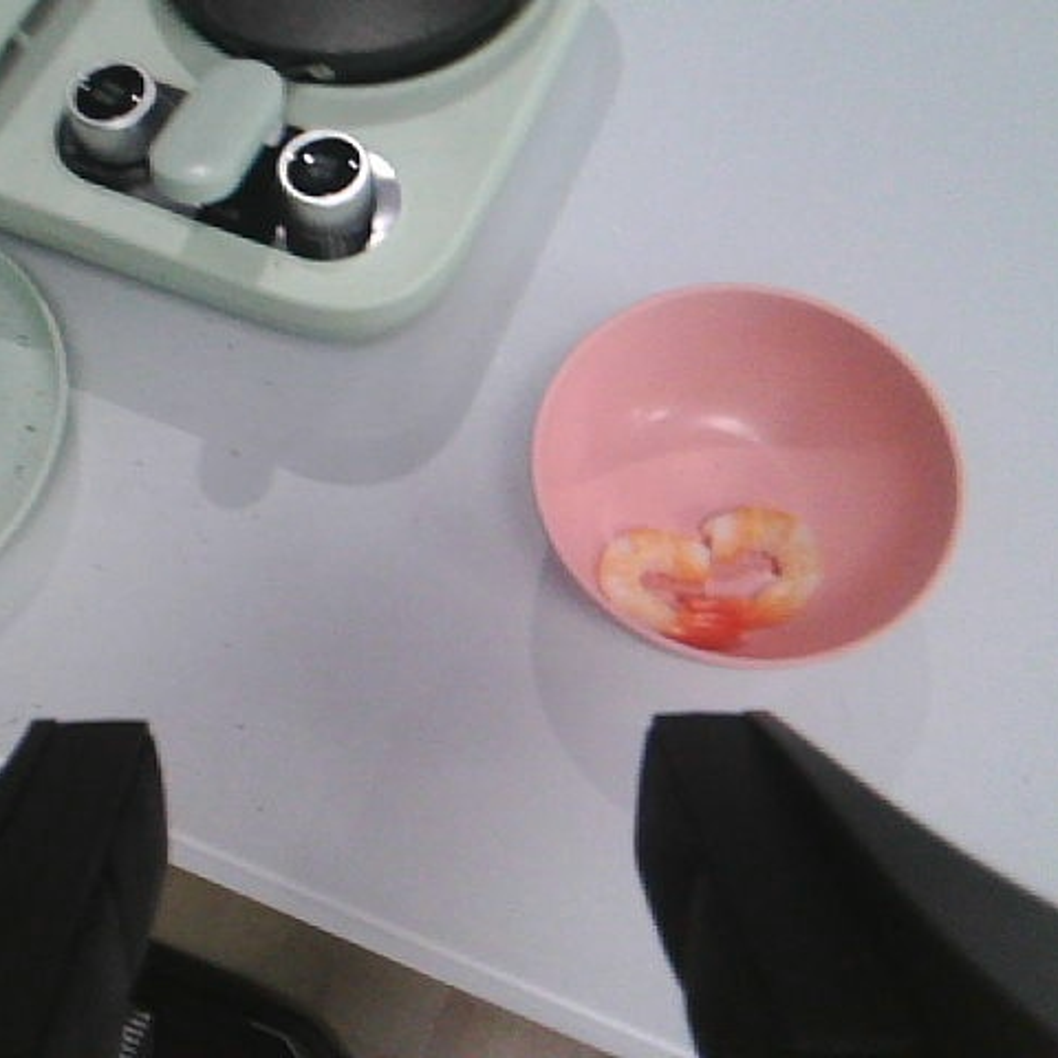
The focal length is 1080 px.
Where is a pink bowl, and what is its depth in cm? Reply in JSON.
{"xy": [781, 397], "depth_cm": 39.1}
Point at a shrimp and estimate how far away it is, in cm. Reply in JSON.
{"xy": [713, 578], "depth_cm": 38.1}
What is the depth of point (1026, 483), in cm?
40.1
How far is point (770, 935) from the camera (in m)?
0.083
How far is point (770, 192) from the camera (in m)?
0.453
